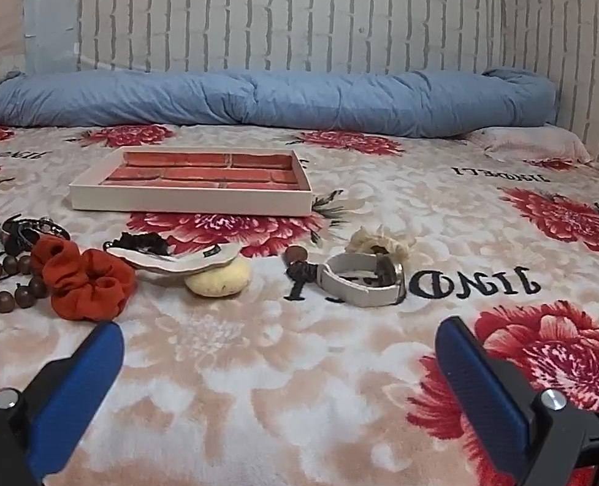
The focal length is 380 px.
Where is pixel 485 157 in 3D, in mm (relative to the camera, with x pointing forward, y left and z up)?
(916, -507, 219)

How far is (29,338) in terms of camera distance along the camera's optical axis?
0.231 metres

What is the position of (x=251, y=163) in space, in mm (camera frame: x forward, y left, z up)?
(683, 89, 146)

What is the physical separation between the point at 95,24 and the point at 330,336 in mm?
1582

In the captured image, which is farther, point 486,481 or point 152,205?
point 152,205

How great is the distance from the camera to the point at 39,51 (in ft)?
3.912

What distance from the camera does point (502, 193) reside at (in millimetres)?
645

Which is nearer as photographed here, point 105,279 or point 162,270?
point 105,279

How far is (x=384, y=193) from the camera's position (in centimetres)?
58.8

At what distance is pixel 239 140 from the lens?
2.835 feet

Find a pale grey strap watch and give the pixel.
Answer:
(363, 282)

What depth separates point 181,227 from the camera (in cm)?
45.2

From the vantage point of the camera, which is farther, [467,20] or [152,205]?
[467,20]

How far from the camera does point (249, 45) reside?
1.313 metres

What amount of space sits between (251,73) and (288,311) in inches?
39.62

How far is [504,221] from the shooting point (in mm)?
515

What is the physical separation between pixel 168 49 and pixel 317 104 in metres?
0.730

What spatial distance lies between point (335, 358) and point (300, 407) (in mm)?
56
